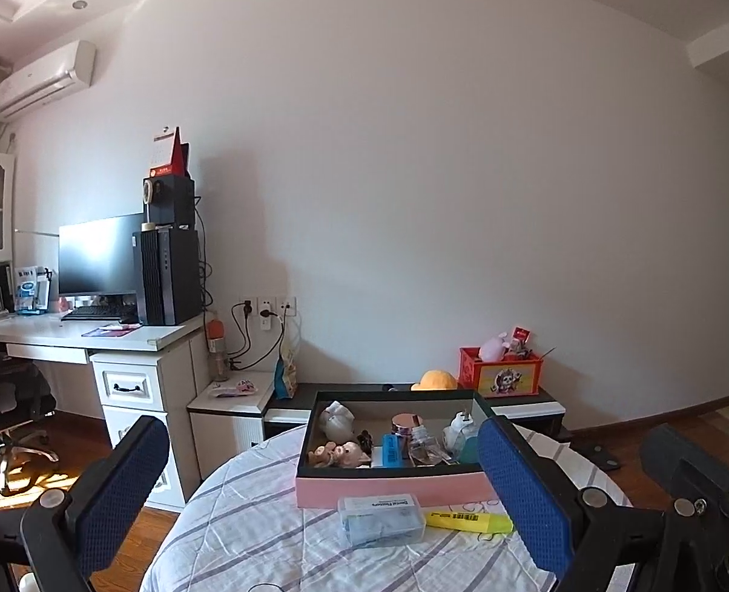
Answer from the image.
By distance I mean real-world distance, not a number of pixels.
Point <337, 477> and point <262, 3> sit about 2.02m from each other.
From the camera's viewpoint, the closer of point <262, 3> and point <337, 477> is point <337, 477>.
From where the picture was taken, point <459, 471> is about 0.38m away.
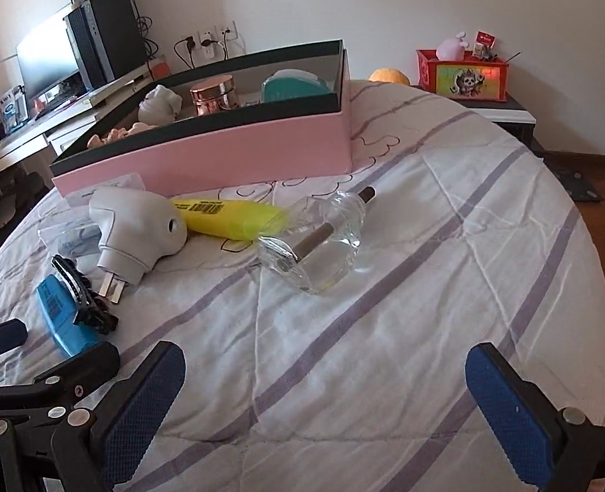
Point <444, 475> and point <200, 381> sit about 0.10m from each other.
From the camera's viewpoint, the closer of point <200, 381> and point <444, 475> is point <444, 475>.
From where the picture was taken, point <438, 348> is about 0.12m away.
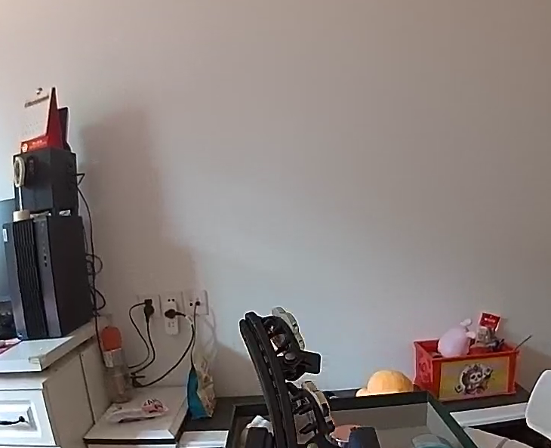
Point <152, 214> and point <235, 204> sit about 0.29m from each other.
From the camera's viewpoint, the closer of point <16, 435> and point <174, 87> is point <16, 435>.
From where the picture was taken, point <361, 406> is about 0.59m away.
